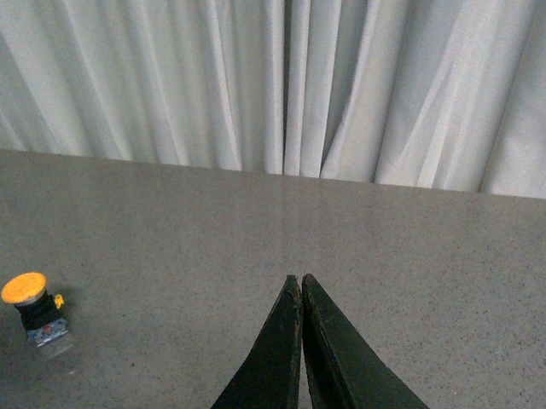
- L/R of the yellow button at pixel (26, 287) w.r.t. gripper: left
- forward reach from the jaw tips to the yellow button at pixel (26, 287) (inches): 6.6
